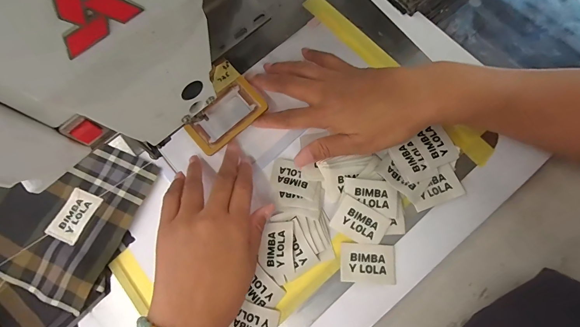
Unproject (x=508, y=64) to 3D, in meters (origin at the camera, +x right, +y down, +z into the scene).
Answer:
(0.237, -0.108, 0.333)

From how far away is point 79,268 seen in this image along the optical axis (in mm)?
287

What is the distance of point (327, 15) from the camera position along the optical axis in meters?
0.36

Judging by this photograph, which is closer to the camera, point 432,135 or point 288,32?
point 432,135

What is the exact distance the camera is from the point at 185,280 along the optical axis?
0.735ft

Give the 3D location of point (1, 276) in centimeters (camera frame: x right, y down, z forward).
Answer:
(-27.1, 10.6, 28.9)

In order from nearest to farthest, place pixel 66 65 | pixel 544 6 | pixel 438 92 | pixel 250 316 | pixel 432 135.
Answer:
1. pixel 66 65
2. pixel 438 92
3. pixel 250 316
4. pixel 432 135
5. pixel 544 6

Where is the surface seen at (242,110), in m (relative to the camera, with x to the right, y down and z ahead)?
(-0.052, -0.058, 0.340)

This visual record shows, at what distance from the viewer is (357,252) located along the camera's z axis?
284mm

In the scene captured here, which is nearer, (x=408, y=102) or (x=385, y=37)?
(x=408, y=102)

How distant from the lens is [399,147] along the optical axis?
11.80 inches

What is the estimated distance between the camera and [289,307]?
0.28 m

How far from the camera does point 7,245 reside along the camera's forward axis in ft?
0.98

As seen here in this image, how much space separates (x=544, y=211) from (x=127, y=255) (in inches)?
16.42

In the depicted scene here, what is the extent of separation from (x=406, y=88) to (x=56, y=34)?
0.23 metres

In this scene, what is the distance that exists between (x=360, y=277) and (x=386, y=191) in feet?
0.27

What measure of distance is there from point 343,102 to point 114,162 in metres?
0.24

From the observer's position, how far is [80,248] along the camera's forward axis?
0.29 metres

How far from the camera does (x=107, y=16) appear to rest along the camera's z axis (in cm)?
13.5

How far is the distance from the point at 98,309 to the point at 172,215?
133mm

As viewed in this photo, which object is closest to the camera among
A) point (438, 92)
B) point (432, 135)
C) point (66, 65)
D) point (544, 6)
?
point (66, 65)

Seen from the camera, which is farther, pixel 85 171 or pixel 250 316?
pixel 85 171

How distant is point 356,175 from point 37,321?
1.058 feet
